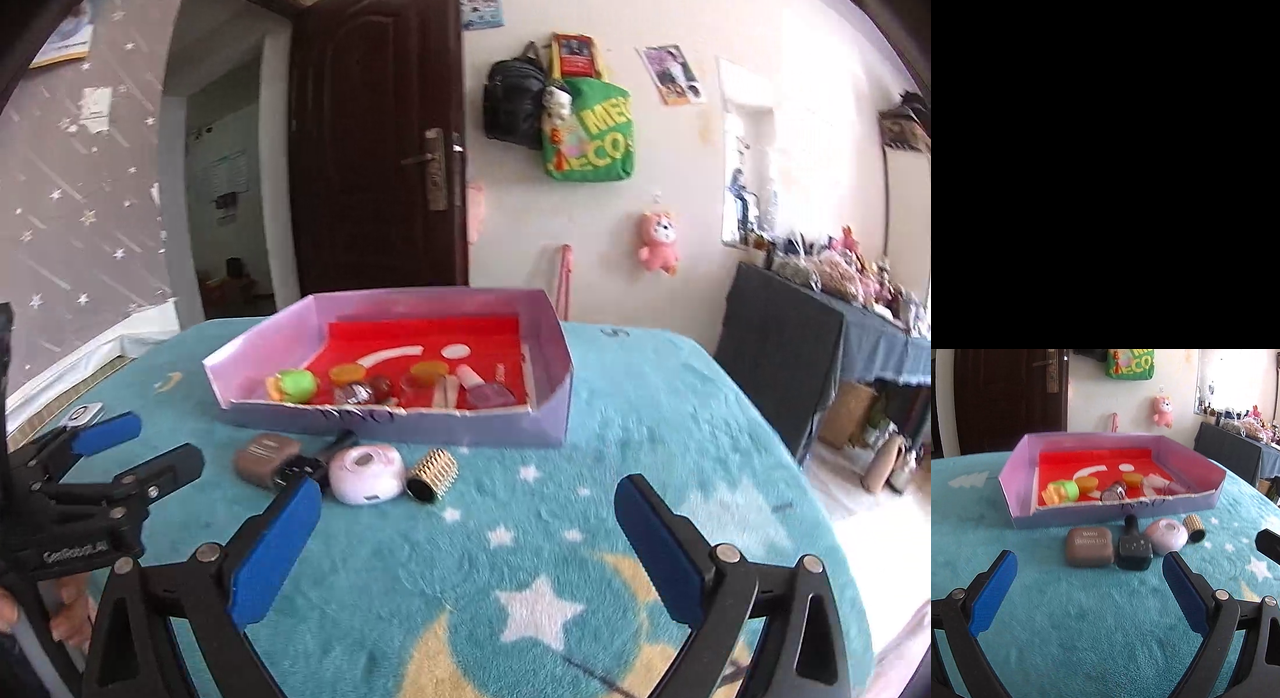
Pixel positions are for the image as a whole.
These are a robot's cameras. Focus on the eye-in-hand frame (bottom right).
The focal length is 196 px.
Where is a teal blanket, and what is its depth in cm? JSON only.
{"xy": [1043, 614], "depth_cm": 13.4}
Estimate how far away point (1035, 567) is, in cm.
17.7
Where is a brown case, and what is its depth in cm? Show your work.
Location: (1090, 546)
Opposite edges: (1065, 546), (1113, 546)
Size in the image = 1113 - 1065 = 48 px
Real size ≈ 4.6 cm
Distance = focal length · real size / size in the image = 196 · 4.6 / 48 = 18.8 cm
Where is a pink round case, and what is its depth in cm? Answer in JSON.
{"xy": [1166, 536], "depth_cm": 18.8}
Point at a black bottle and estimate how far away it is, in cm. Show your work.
Location: (1135, 547)
Opposite edges: (1118, 540), (1151, 545)
Size in the image = √((1151 - 1118)² + (545 - 540)²) = 33 px
Real size ≈ 3.3 cm
Distance = focal length · real size / size in the image = 196 · 3.3 / 33 = 19.6 cm
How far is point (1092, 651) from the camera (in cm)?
10.9
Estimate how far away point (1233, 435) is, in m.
1.012
